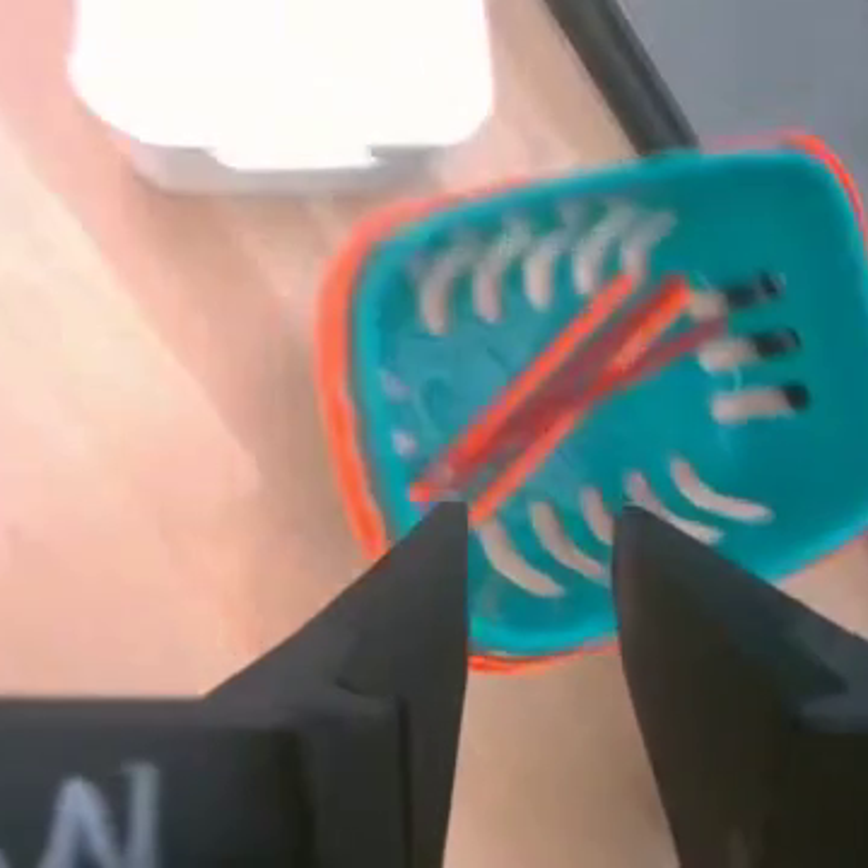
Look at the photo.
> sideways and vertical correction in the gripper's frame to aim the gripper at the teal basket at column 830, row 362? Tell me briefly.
Shift 152 mm to the right and 40 mm down.
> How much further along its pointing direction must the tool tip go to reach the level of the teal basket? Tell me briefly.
245 mm along the approach axis.
